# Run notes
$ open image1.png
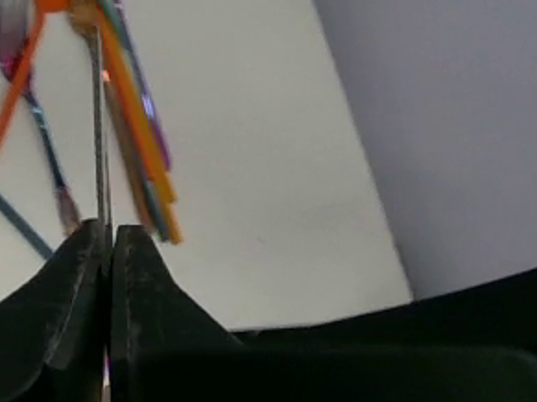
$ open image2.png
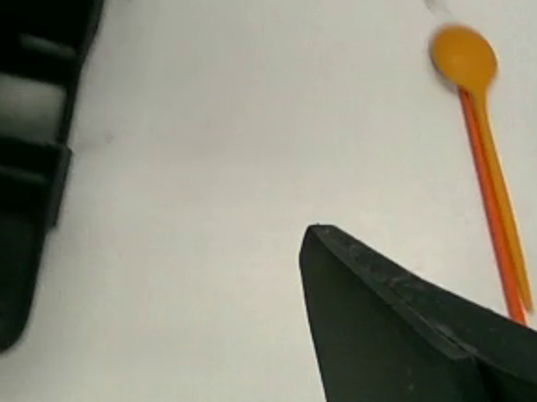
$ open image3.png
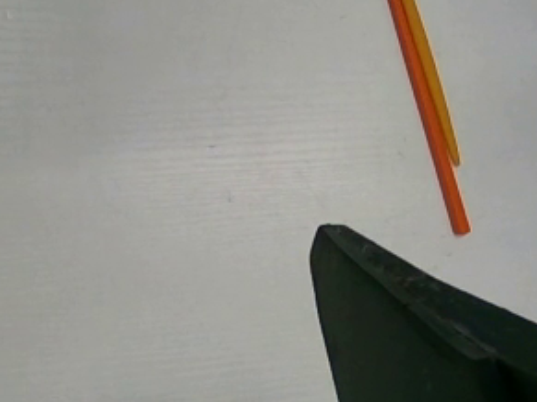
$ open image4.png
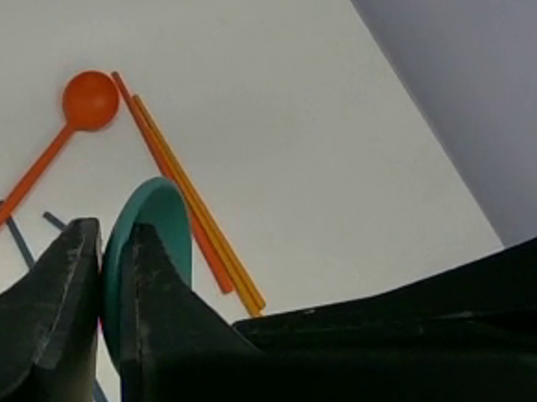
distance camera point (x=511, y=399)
Point (x=511, y=399) lies at roughly 3.6 centimetres from the camera.
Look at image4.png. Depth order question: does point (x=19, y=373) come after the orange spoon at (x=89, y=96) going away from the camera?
no
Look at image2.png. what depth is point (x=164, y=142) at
The range from the camera to point (x=164, y=142) is 38.9 centimetres.
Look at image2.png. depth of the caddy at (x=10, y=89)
From the lens, the caddy at (x=10, y=89) is about 36.1 centimetres away.
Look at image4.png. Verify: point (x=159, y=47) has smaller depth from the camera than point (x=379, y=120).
yes
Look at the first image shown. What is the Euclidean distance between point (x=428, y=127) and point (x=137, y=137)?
A straight line from point (x=428, y=127) to point (x=137, y=137) would be 37.9 centimetres long.
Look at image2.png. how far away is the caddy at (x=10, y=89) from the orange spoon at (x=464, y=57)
The orange spoon at (x=464, y=57) and the caddy at (x=10, y=89) sit about 26.9 centimetres from each other.
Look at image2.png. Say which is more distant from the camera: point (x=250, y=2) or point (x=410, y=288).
Of point (x=250, y=2) and point (x=410, y=288), the one with the larger depth is point (x=250, y=2).
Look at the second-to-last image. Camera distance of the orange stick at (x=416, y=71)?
The camera sees the orange stick at (x=416, y=71) at a depth of 39.3 centimetres.
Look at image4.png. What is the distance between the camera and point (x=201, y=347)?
Point (x=201, y=347) has a depth from the camera of 8.3 centimetres.
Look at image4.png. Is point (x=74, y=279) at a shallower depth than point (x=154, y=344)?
no
